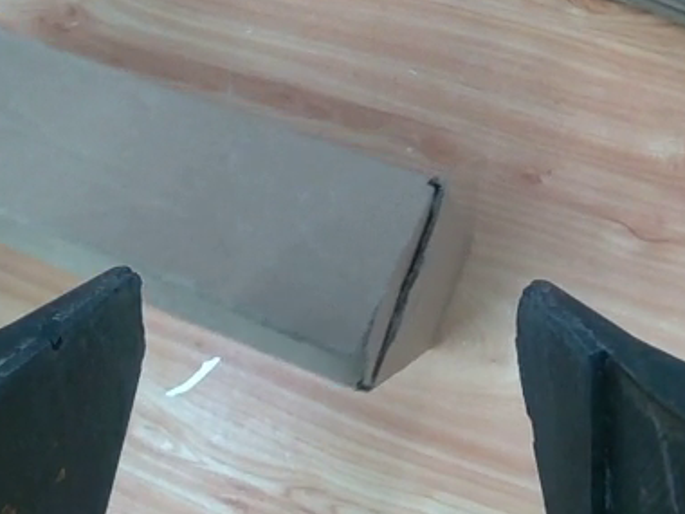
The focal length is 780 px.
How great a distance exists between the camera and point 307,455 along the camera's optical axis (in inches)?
15.57

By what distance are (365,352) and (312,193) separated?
4.7cm

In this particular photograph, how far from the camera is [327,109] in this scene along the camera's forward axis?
1.327ft

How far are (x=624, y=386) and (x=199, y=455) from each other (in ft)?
1.13

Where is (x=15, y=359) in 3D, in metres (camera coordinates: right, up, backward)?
(-0.041, -0.013, -0.099)

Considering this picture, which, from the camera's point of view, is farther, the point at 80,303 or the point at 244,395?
the point at 244,395

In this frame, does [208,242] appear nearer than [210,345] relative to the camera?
Yes

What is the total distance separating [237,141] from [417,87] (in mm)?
197

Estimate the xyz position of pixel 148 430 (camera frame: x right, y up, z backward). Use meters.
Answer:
(-0.101, -0.089, -0.412)

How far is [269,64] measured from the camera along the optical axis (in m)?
0.41

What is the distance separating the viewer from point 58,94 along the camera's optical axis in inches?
8.95

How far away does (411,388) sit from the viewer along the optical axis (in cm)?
38.7

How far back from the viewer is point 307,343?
0.627ft

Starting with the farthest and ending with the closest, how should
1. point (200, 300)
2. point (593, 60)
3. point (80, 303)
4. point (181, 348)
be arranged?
point (181, 348) → point (593, 60) → point (200, 300) → point (80, 303)

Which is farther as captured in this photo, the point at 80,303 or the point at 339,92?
the point at 339,92

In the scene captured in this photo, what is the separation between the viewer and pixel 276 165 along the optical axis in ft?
0.71

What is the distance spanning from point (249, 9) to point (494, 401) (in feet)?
0.80

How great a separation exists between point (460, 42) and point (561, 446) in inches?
12.30

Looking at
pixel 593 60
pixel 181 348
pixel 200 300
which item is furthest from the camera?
pixel 181 348

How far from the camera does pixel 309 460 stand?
395 millimetres

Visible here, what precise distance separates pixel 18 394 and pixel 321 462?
30.9cm

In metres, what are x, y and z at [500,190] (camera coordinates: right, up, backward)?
(0.079, 0.034, -0.385)

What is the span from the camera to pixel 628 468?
0.284 feet
